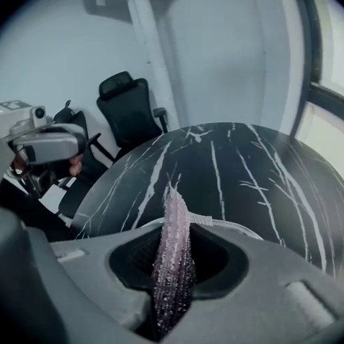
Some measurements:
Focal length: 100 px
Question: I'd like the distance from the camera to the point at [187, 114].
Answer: 82.0 cm

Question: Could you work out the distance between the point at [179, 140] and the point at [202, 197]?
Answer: 22.8 cm

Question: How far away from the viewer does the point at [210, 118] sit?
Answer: 60.4 cm

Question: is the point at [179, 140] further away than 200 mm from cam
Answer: Yes

